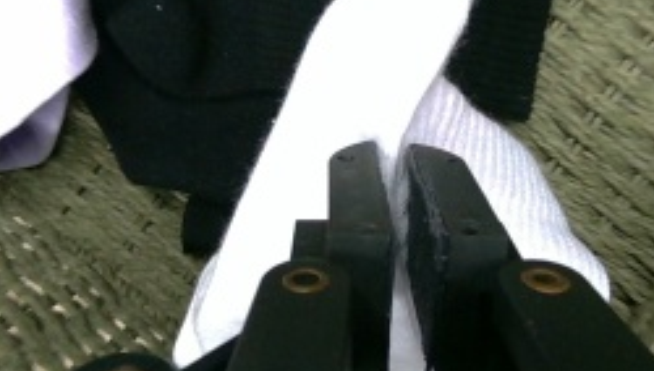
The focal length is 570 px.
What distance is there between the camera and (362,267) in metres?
0.077

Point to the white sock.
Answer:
[404,66]

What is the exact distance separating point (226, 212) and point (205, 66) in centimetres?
5.1

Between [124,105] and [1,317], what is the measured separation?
0.257ft

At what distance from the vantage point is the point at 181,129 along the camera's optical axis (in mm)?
197

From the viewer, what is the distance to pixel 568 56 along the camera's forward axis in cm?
19.2

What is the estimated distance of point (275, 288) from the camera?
7.1 centimetres

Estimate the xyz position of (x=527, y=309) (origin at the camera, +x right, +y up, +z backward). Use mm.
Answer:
(23, -14, -66)

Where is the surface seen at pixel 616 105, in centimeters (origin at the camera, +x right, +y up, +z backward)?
(10.0, 2.8, -19.2)

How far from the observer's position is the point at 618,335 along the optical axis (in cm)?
6.1

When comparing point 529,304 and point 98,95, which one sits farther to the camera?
point 98,95

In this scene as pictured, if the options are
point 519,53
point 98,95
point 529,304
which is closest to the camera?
point 529,304

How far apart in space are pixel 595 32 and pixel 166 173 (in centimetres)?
15.4

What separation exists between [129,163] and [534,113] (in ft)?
0.460

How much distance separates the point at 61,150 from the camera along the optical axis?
8.50 inches

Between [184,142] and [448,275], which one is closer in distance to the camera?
[448,275]

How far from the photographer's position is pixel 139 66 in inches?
7.26

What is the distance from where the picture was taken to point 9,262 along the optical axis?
0.188m
